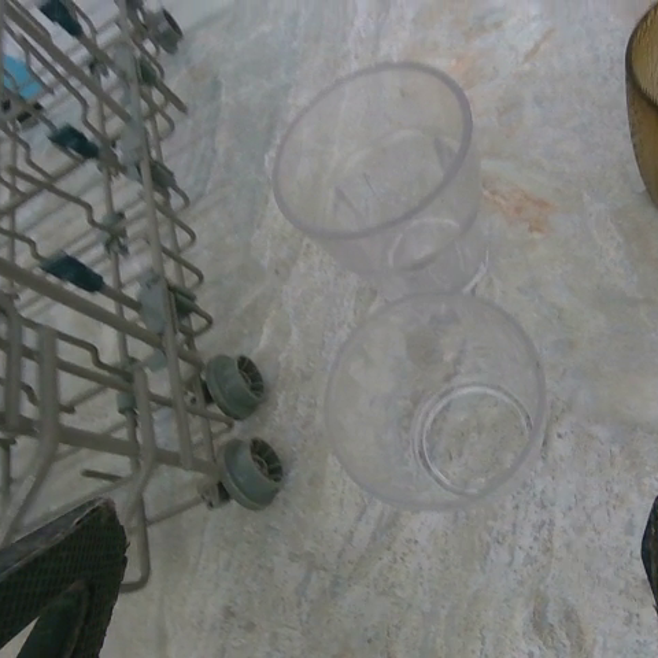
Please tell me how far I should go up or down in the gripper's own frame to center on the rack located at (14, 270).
1.6 centimetres up

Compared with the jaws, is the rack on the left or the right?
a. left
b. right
a. left

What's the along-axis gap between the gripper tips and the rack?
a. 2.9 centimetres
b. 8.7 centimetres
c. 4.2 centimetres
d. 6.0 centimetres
b. 8.7 centimetres

